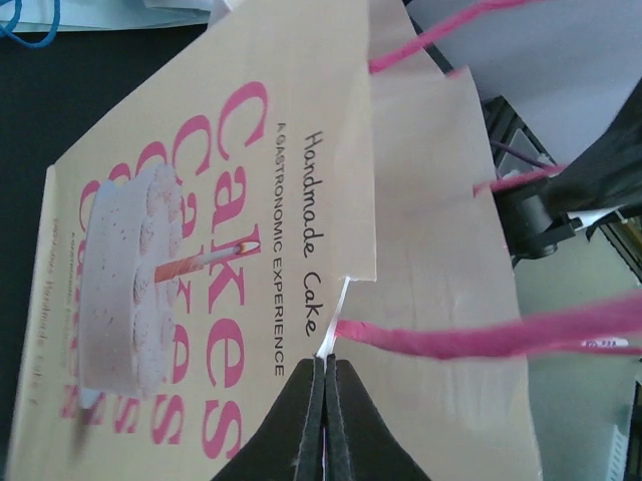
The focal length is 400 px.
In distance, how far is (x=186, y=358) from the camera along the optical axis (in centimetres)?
14.4

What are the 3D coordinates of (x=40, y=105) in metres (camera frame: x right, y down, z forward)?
(-0.235, -0.115, 0.325)

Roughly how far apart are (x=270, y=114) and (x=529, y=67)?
656mm

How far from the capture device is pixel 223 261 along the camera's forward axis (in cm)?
14.0

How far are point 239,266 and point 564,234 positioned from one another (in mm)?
384

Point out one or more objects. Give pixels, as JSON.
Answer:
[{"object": "pink handle", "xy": [471, 337]}]

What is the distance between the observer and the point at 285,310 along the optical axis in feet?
0.378

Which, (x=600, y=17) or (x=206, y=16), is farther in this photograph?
(x=600, y=17)

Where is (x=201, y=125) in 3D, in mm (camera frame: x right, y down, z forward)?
(-50, -49, 164)

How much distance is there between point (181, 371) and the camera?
14.5 cm

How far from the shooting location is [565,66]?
1.988 ft

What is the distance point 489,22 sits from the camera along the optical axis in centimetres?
61.5

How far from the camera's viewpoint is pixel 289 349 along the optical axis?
0.111 m

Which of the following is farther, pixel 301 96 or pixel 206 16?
pixel 206 16

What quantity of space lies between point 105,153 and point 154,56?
21.4 centimetres

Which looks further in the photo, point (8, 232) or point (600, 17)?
point (600, 17)

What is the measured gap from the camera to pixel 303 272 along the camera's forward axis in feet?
0.375

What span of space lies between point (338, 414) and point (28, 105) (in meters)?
0.381
